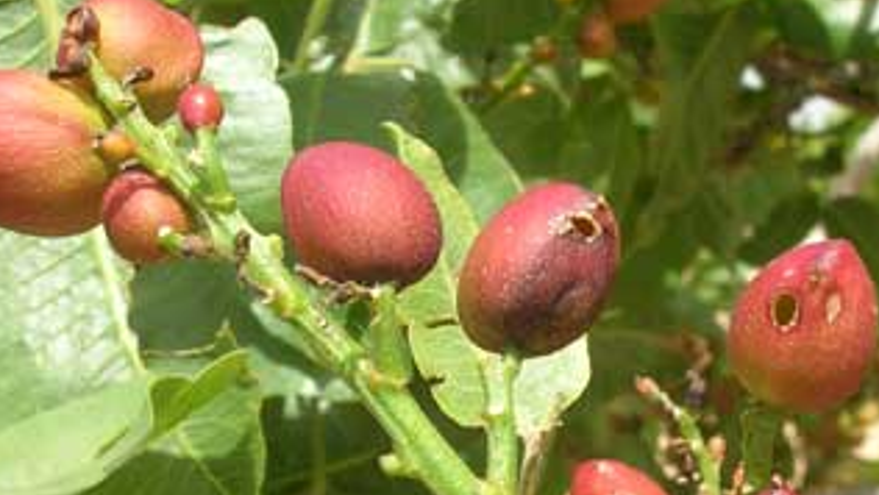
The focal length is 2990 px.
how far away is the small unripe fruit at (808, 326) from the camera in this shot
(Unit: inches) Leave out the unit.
12.5
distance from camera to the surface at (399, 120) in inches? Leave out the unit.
16.8
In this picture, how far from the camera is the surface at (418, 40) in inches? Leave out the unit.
18.5
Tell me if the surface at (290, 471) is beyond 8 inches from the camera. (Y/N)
Y.
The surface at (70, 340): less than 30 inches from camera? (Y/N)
Y.
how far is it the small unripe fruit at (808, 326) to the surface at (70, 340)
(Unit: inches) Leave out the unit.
4.4
